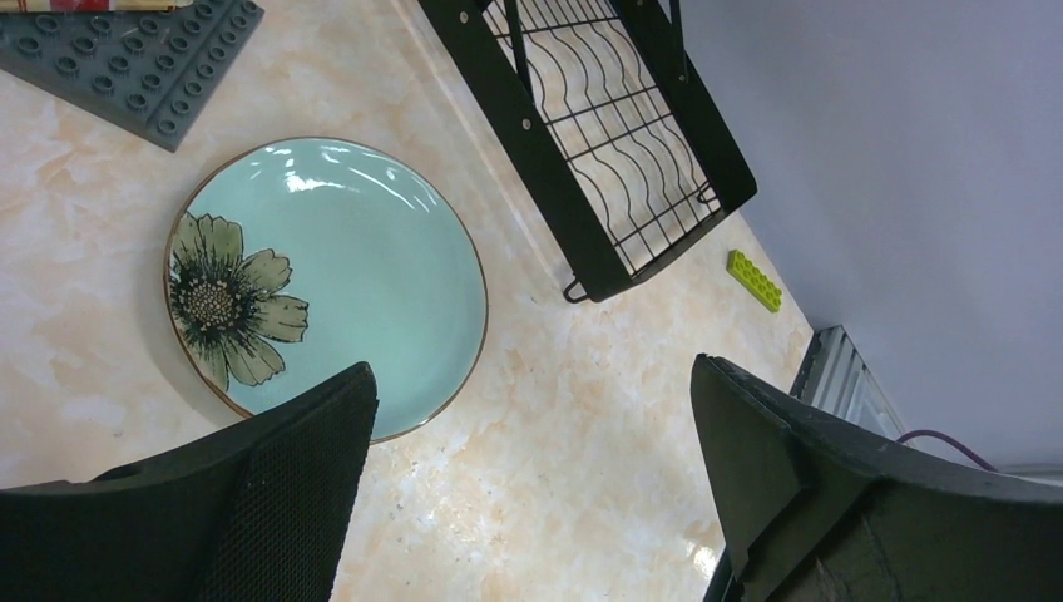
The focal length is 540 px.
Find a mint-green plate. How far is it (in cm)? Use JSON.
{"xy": [326, 275], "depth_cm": 34.7}
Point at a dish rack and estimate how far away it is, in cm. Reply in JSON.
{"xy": [573, 65], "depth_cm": 54.6}
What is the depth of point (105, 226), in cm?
28.8
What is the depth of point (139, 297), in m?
0.288
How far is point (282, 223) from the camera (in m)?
0.338
